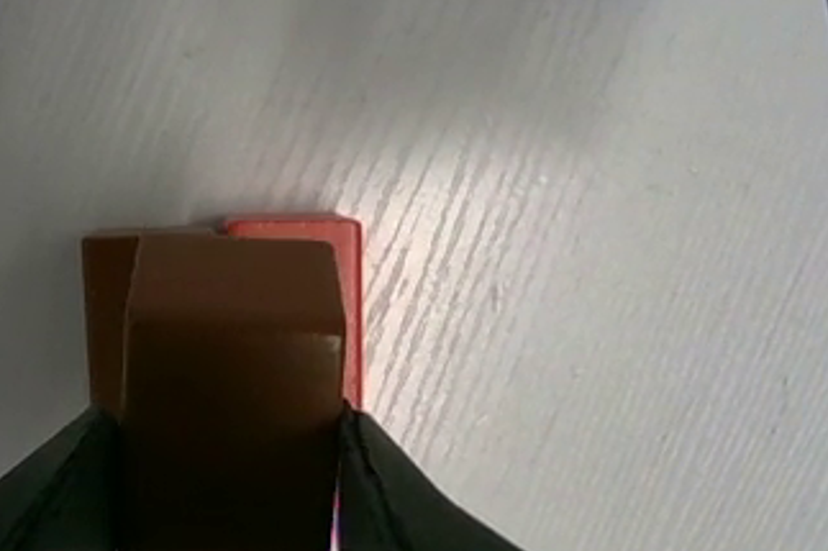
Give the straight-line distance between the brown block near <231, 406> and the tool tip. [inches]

0.5

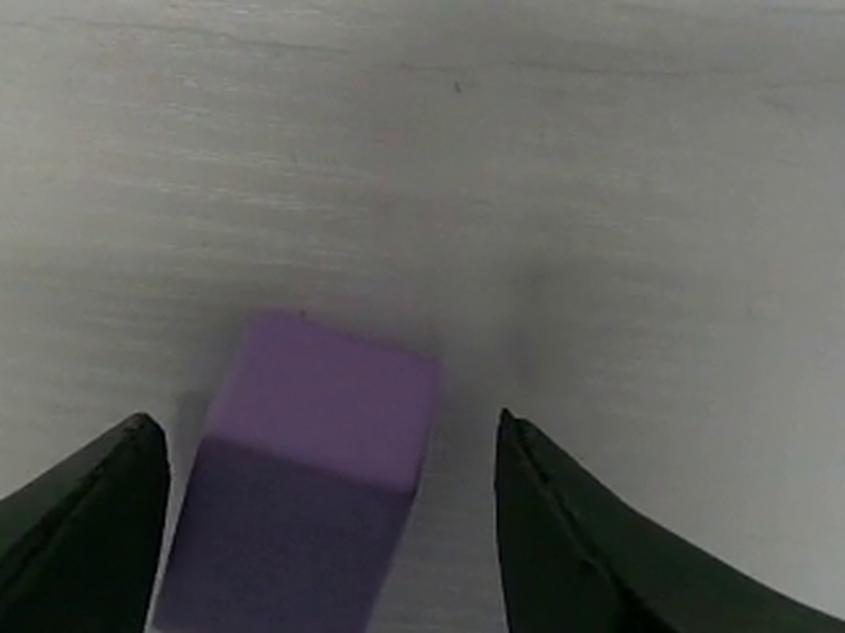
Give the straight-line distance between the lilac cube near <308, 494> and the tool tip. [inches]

0.6

